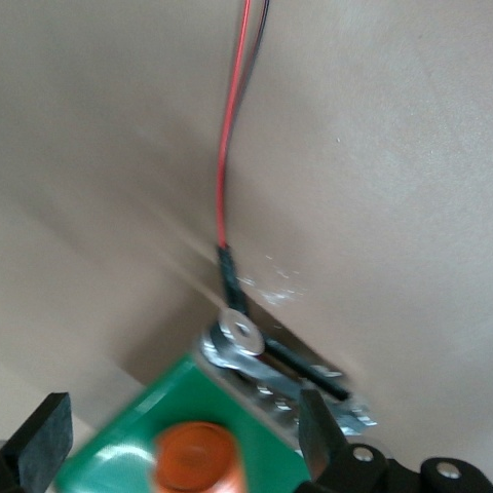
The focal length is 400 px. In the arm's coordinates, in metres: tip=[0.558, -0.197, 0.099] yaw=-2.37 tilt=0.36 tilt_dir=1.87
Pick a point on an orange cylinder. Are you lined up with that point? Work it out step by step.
Orange cylinder: at (198, 457)
Spot straight below the gripper: (206, 338)
Offset right in the picture ≈ -0.005 m
Offset up in the picture ≈ -0.077 m
Picture right, in the arm's axes = (cos(yaw), sin(yaw)) = (cos(-2.37), sin(-2.37)) = (-0.717, -0.697)
Picture up, in the arm's axes = (-sin(yaw), cos(yaw)) = (0.697, -0.717)
Move = offset right · picture right + offset up · picture up = -0.005 · (-0.717, -0.697) + (-0.077) · (0.697, -0.717) = (-0.050, 0.059) m
Goal = tip + move = (0.558, -0.197) + (-0.050, 0.059) = (0.508, -0.138) m
Distance to move = √((-0.050)² + 0.059²) = 0.077 m
Lined up (within 0.02 m)? 0.077 ≥ 0.02, so no
